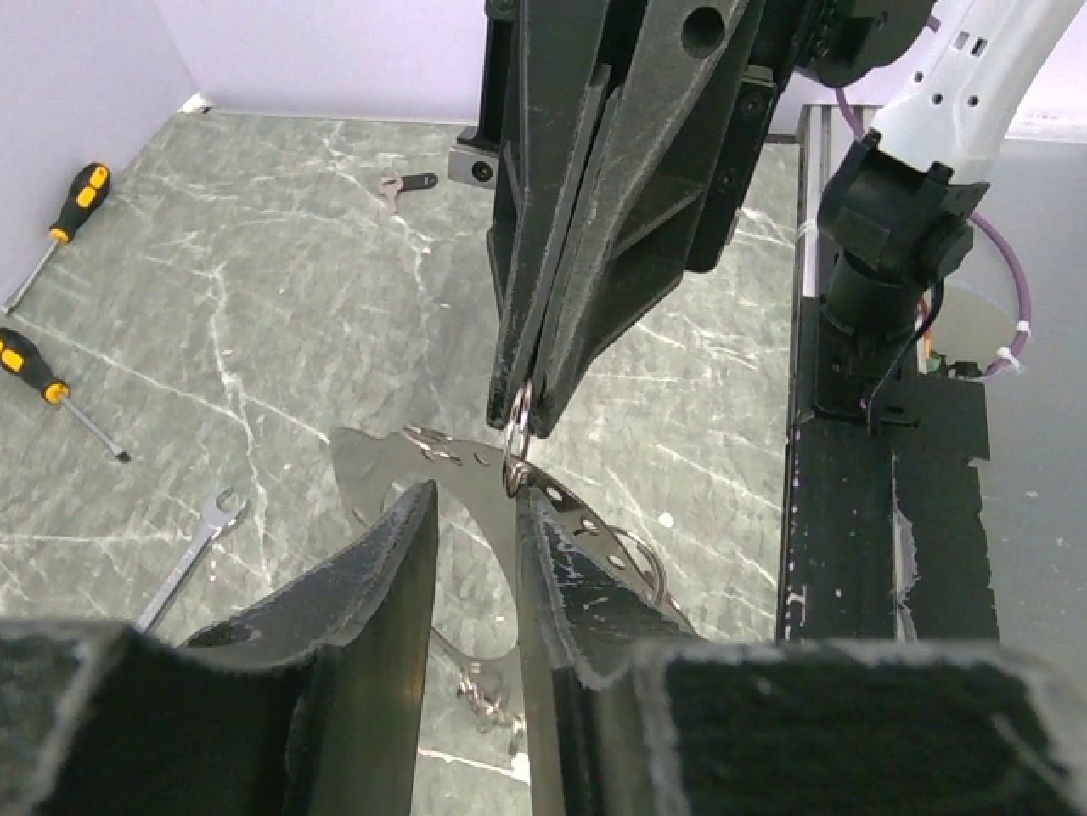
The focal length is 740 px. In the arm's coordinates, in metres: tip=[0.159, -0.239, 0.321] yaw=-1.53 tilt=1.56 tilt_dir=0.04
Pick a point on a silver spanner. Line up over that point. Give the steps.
Silver spanner: at (225, 509)
Going straight down, the gripper lands at: (562, 802)
Offset right in the image ≈ -0.233 m
Offset up in the image ≈ 0.189 m
Image right, in the arm's axes = (cos(yaw), sin(yaw)) = (cos(-1.53), sin(-1.53)) = (0.041, -0.999)
Image up, in the arm's axes = (-sin(yaw), cos(yaw)) = (0.999, 0.041)
Move = offset right × image right + offset up × image up = -0.233 × (0.041, -0.999) + 0.189 × (0.999, 0.041) = (0.179, 0.241) m
Goal = tip + move = (0.159, -0.239) + (0.179, 0.241) = (0.338, 0.002) m
Length of the move = √(0.179² + 0.241²) = 0.300 m
Lined up to begin with (within 0.02 m)? 0.300 ≥ 0.02, so no
